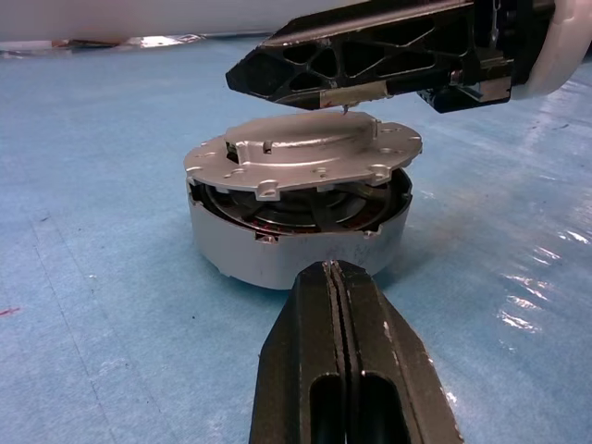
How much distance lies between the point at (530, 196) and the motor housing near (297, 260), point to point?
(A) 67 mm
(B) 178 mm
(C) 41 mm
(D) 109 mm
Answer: (B) 178 mm
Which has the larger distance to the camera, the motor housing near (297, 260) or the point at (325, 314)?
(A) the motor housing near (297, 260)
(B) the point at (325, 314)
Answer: (A) the motor housing near (297, 260)
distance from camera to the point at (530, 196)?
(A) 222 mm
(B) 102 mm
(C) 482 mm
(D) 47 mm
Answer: (A) 222 mm
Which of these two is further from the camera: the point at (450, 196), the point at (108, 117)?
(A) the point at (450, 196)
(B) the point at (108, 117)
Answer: (B) the point at (108, 117)
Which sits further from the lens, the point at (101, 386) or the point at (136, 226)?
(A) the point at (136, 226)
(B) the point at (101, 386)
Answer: (A) the point at (136, 226)
